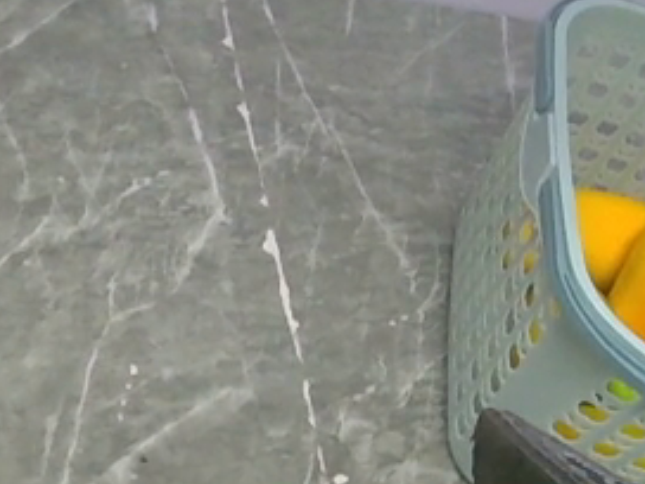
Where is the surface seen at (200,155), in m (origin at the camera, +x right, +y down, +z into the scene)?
(-0.082, -0.057, 0.623)

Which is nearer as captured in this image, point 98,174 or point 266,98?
point 98,174

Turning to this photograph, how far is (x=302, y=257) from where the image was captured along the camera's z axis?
0.597m

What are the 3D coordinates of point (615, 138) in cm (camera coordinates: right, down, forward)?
(19.2, -6.7, 63.4)

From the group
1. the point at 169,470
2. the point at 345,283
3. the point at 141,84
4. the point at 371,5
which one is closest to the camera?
the point at 169,470

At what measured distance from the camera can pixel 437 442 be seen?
1.780ft

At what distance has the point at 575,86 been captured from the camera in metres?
0.604

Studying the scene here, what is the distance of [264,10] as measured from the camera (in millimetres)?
749

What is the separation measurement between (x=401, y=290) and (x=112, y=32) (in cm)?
27.9

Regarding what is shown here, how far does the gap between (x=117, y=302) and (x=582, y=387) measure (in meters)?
0.257

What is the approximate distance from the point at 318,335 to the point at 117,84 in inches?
8.98

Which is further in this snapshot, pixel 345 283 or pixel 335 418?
pixel 345 283

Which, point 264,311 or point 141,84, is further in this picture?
point 141,84

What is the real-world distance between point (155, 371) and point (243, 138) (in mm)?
205

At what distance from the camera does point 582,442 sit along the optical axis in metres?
0.452

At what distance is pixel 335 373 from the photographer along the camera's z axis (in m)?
0.548

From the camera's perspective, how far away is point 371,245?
62.5 cm

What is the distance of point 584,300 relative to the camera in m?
0.404

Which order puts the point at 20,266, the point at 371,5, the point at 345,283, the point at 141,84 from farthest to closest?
1. the point at 371,5
2. the point at 141,84
3. the point at 345,283
4. the point at 20,266

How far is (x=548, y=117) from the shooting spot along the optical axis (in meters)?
0.492

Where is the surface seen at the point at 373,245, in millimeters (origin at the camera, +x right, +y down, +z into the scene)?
(33, 3, 626)

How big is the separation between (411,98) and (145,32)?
21.1 cm

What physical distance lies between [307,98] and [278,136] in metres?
0.053
